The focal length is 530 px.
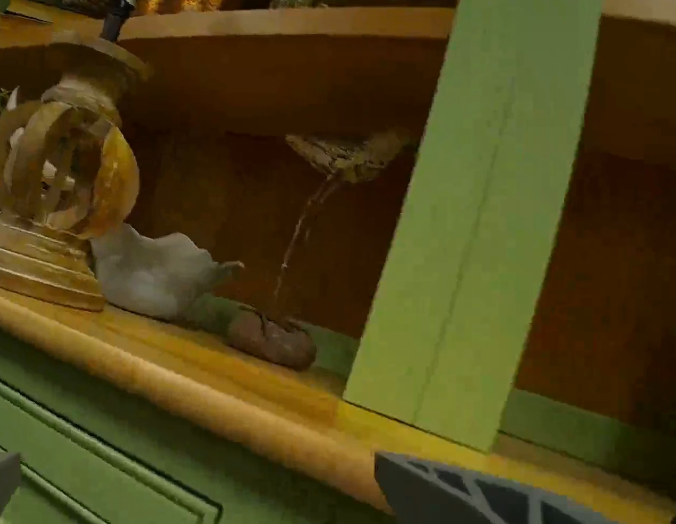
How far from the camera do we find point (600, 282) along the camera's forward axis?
2.037ft

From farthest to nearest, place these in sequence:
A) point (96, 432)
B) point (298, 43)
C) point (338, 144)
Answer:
1. point (338, 144)
2. point (298, 43)
3. point (96, 432)

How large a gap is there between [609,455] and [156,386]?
51.6 centimetres

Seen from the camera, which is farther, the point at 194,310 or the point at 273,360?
the point at 194,310

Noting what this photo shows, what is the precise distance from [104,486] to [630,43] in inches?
19.47

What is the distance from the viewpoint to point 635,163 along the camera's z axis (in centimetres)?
63.7

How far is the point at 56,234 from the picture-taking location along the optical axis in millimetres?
394

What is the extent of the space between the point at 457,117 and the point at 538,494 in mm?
346

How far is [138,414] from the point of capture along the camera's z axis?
264mm

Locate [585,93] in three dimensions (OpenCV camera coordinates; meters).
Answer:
(0.167, -0.113, 0.372)

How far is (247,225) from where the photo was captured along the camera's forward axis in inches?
30.16

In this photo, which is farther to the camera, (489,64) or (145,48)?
(145,48)

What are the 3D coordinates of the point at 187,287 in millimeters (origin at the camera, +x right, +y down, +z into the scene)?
(-157, 24, 549)

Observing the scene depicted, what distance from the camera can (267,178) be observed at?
30.49 inches

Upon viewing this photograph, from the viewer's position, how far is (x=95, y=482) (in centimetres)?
26.4

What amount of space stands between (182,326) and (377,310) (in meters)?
0.311

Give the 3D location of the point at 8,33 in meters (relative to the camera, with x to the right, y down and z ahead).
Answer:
(-0.444, -0.334, 0.645)

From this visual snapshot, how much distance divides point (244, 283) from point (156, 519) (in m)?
0.510

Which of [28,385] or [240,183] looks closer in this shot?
[28,385]

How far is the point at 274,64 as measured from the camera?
1.813 feet

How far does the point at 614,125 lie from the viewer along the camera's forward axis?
1.882ft

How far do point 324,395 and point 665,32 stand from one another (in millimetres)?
367

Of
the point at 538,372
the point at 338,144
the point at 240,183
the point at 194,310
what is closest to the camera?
the point at 338,144
